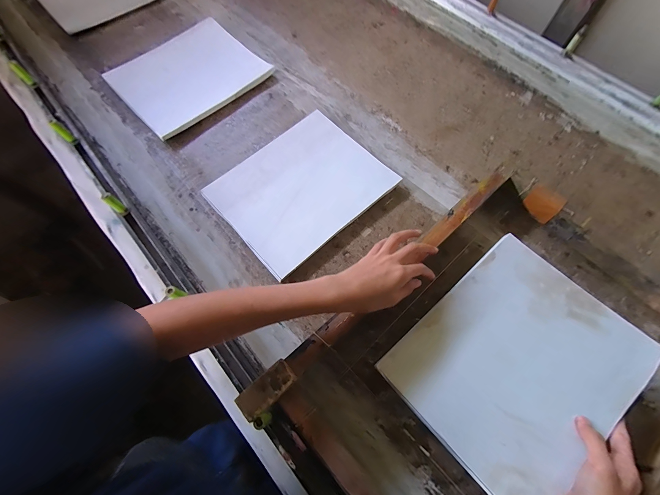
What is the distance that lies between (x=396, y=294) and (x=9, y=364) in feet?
1.124

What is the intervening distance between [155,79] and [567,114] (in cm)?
84.3

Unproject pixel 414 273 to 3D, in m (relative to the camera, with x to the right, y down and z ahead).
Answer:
(0.106, 0.033, 0.365)

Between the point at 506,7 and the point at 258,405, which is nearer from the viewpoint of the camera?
the point at 258,405

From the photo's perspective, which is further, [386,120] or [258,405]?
[386,120]

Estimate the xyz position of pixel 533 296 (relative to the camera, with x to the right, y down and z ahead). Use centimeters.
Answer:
(27.2, 6.5, 39.0)

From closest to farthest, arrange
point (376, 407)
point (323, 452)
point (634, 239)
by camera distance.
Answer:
point (323, 452) < point (376, 407) < point (634, 239)

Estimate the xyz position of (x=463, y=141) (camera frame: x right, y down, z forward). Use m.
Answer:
(0.256, -0.203, 0.557)

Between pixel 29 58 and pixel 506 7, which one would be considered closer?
pixel 29 58

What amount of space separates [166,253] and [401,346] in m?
0.375

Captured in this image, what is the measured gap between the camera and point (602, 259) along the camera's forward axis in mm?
435

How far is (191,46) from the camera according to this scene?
0.643 meters

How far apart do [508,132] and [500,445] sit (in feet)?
1.743

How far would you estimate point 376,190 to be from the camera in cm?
49.0

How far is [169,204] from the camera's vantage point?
505 millimetres

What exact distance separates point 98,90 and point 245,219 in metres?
0.463

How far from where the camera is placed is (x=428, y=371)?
0.367m

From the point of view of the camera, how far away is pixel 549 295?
0.389 m

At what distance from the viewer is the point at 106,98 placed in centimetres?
59.6

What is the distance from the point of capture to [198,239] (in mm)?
479

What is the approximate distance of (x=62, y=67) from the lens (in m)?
0.622

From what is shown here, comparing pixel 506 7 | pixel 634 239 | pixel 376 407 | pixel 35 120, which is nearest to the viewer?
pixel 376 407

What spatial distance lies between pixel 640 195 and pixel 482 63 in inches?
15.71
